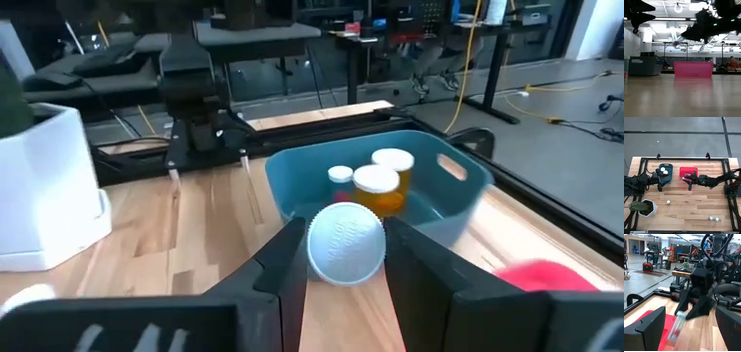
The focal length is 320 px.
Is the point at [38, 78] set back farther from the camera than the bottle at [347, 248]?
Yes
Is the point at [177, 45] set back farther from the camera than the point at [67, 88]?
No
Is the point at [488, 101] set back farther from the camera than the point at [518, 190]?
Yes
Is the point at [223, 285] set back farther from the camera than the point at [147, 193]?
No
If I drew a straight line from the point at [518, 190] to the bottle at [347, 248], how long would it be, in cm?
Approx. 39.3 centimeters
Q: distance between the point at [177, 45] and the point at [38, 78], in cm?
Approx. 54.2 centimeters
